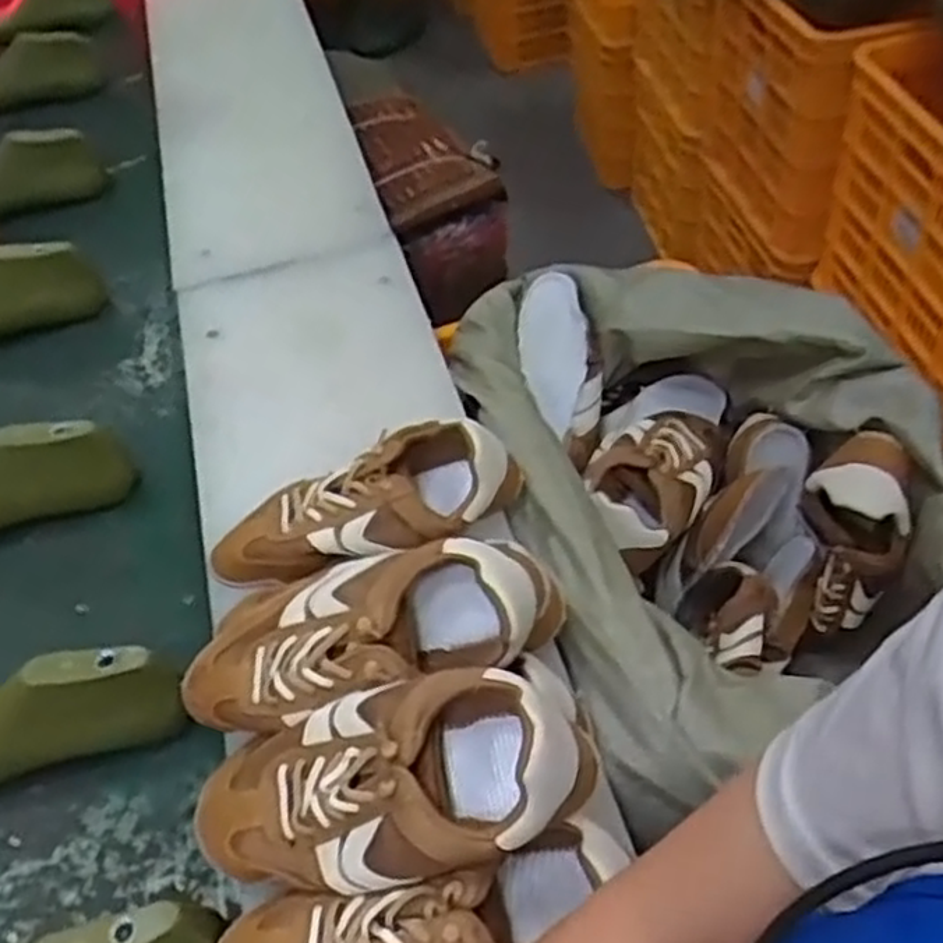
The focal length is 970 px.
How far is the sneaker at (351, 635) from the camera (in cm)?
63.6
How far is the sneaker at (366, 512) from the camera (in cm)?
76.5
